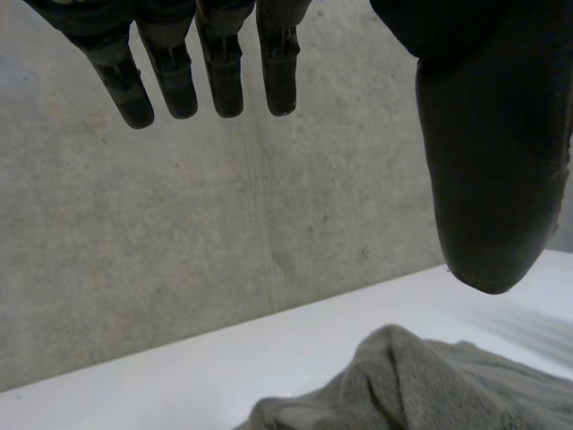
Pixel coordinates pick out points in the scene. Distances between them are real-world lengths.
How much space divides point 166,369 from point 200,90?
0.478 metres

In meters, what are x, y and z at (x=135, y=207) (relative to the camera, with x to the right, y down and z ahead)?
(-0.264, -0.018, 0.609)

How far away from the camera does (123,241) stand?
0.607 metres

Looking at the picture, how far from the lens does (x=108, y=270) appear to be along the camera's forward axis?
1.980 feet

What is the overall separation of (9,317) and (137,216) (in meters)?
0.253

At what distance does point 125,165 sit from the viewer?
599 mm

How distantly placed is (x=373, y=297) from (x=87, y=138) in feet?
1.967

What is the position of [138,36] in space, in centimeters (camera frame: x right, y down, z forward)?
(-25.2, -30.7, 58.9)

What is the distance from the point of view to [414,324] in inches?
22.97

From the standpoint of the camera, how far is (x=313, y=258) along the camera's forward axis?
0.729 meters

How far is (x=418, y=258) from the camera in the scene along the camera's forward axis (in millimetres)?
817

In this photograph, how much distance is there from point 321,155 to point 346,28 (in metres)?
0.266

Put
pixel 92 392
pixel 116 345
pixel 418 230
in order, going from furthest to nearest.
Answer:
1. pixel 418 230
2. pixel 116 345
3. pixel 92 392

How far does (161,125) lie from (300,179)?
27.6 centimetres

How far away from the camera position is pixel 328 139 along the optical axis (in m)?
0.719

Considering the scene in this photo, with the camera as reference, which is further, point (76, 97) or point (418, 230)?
point (418, 230)

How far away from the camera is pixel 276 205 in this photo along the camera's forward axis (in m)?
0.693

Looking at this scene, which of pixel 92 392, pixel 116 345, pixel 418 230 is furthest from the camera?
pixel 418 230

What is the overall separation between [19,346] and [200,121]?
481mm

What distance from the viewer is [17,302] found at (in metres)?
0.564

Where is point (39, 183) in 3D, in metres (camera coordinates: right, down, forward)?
(-0.398, -0.056, 0.560)

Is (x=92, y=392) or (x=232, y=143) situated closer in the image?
(x=92, y=392)

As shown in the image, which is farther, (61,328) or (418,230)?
(418,230)
